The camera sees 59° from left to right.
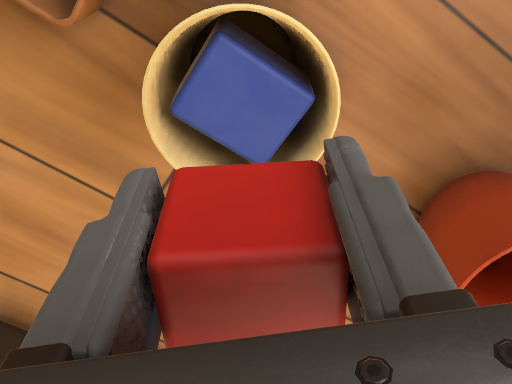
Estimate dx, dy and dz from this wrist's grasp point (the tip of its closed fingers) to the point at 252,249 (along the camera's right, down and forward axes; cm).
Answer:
(0.3, 1.5, -4.6)

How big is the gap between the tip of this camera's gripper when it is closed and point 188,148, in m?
0.109

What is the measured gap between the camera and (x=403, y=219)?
0.101 m

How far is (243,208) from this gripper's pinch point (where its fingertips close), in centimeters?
3.1

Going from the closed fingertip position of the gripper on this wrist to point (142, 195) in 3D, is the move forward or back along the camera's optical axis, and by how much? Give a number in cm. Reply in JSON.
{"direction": "back", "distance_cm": 2.1}

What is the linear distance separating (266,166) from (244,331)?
52mm

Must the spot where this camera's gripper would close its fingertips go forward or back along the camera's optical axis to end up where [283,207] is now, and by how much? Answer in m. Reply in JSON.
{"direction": "back", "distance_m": 0.032}

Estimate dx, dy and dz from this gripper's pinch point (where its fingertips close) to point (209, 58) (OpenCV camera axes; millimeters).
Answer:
(-19, -63, 61)

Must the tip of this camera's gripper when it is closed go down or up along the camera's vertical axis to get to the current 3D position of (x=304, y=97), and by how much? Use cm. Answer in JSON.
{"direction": "up", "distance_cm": 4.6}

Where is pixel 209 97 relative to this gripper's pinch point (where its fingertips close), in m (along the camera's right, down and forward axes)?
(-0.020, -0.046, 0.071)

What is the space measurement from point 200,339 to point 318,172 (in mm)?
60

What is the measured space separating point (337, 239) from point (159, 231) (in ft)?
0.149

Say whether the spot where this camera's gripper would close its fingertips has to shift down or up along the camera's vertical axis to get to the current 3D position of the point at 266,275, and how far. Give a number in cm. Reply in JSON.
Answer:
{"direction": "down", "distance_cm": 2.1}

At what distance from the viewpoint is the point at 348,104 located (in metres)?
0.306

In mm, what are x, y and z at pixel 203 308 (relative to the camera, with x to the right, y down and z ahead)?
(-13, 29, 113)

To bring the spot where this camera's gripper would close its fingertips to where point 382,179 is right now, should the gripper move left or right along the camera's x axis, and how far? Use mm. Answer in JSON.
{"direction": "right", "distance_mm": 36}

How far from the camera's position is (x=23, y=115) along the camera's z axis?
0.308 m

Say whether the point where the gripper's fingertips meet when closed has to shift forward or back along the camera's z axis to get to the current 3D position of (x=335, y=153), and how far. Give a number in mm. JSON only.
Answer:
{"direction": "back", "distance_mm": 19}

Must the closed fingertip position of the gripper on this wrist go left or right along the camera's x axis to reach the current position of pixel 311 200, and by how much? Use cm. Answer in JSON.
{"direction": "right", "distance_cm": 1.9}

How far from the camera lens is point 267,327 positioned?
0.385 feet
